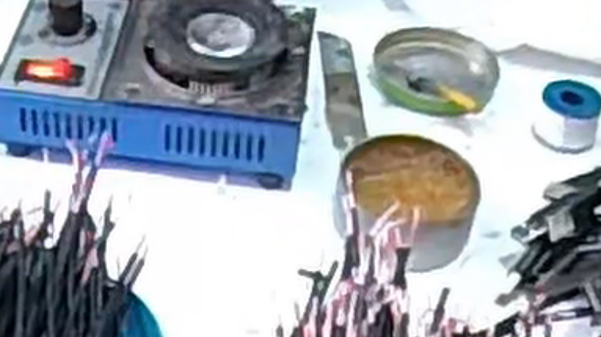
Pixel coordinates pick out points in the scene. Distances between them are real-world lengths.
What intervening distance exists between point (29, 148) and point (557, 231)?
0.810 feet

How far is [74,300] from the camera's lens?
18.41 inches

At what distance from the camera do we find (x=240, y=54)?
0.58 meters

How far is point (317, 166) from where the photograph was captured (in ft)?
1.96

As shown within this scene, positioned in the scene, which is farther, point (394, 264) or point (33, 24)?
point (33, 24)

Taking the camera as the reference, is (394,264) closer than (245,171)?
Yes

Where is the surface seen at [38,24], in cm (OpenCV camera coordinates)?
(-13.3, -7.3, 60.0)

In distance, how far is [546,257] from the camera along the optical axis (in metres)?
0.54

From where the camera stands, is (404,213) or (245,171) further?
(245,171)

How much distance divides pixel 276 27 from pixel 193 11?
0.04 meters

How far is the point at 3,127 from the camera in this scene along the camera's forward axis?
1.867ft

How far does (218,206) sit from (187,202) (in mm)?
15

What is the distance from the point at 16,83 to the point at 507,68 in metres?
0.26

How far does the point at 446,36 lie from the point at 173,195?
7.49 inches

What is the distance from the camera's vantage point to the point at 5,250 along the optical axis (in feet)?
1.55

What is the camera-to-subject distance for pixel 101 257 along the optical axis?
19.24 inches

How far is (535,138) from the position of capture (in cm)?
63.1

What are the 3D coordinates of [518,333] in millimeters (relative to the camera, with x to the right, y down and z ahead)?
(84, 63, 485)

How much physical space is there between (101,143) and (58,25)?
0.250 feet

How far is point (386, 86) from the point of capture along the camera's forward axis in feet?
2.11

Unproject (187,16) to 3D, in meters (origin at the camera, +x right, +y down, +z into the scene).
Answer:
(-0.055, -0.074, 0.583)
